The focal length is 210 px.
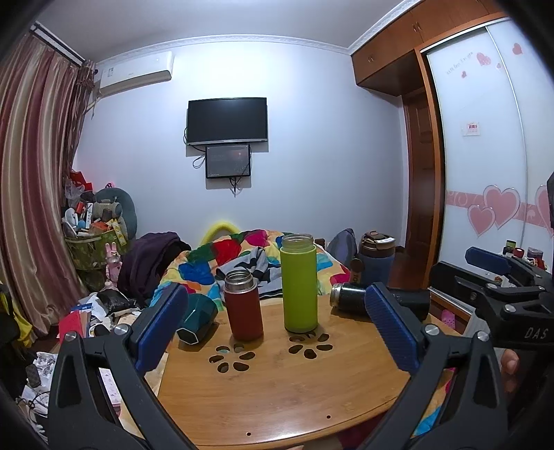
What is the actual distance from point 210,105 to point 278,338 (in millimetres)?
1937

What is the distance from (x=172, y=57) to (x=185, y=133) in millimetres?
893

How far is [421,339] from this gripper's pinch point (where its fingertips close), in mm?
91

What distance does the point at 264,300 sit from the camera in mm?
641

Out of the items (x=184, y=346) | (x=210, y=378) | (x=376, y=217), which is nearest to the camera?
(x=210, y=378)

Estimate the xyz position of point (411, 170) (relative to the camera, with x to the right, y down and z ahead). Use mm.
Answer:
(1648, -653, 2173)

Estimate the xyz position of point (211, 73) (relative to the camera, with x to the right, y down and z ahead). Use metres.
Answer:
(-0.651, -1.475, 1.633)

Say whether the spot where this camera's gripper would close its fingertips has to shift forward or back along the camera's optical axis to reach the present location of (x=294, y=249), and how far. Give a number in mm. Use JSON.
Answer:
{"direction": "forward", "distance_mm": 206}

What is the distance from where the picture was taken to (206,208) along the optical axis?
189.7 centimetres

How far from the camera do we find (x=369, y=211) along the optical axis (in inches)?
88.84

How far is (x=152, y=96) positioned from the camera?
1549mm

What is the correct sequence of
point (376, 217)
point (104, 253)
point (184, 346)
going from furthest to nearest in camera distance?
1. point (376, 217)
2. point (104, 253)
3. point (184, 346)

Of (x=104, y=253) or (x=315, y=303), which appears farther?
(x=104, y=253)

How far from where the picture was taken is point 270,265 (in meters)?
0.927

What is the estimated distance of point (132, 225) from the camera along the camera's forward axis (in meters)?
1.604

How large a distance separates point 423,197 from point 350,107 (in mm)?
1319

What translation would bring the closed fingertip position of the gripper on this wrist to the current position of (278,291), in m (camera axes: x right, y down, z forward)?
(0.004, 0.189, 0.547)

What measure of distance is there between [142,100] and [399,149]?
295.9 centimetres

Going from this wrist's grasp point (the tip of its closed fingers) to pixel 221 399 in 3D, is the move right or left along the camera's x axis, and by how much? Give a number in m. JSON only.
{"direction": "left", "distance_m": 0.076}

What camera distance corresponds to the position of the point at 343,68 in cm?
189.6

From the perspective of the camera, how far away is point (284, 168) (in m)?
1.975

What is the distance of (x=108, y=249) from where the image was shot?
3.181 feet

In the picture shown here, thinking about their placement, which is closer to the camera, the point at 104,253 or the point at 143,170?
the point at 104,253

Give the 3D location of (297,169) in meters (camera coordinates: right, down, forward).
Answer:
(0.192, -0.525, 2.005)

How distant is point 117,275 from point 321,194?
189.0 cm

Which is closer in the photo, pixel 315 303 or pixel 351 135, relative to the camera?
pixel 315 303

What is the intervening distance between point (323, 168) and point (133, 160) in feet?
6.228
